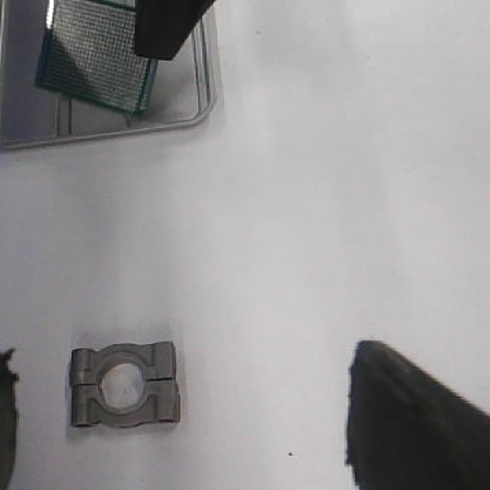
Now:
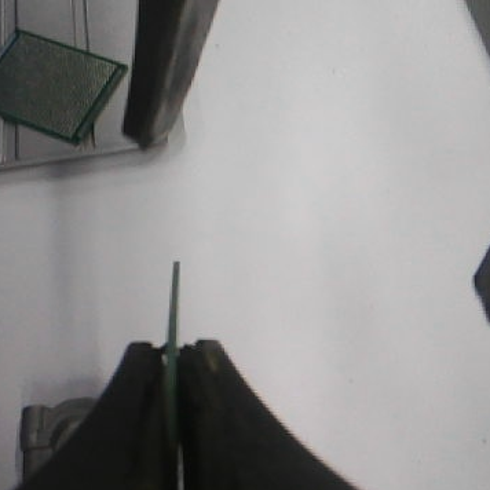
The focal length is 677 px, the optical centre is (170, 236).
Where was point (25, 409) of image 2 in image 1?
[74, 351]
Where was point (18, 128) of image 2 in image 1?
[72, 104]
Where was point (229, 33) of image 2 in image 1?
[268, 21]
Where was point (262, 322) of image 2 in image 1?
[289, 285]
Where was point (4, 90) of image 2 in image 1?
[60, 70]
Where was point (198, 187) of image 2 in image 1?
[235, 162]
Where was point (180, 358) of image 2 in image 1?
on the gripper
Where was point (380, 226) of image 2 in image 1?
[403, 200]
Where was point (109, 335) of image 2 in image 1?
[149, 292]
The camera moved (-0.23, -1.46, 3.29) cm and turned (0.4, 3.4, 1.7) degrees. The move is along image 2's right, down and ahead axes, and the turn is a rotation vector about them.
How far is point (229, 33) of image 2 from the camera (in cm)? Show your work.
Same point in image 1: (268, 21)
Lens distortion: small
Without the rotation = (268, 21) rotated by (-0.4, -3.4, -1.7) degrees = (221, 25)
Disparity in x = 221 - 229 = -8 px, too small to triangulate
Depth ≈ 40.7 cm
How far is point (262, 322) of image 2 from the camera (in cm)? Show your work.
Same point in image 1: (289, 285)
Lens distortion: small
Without the rotation = (289, 285) rotated by (-0.4, -3.4, -1.7) degrees = (249, 286)
Disparity in y = 286 - 322 = -36 px
Pixels from centre = 286 - 236 = 50 px
Depth = (focal length * move down - pixels from centre * move ahead) / disparity = (677 * (-1.46) - 50 * 3.29) / (-36) = (-988.42 - 164.5) / (-36) = -1152.92 / (-36) = 32.0 cm
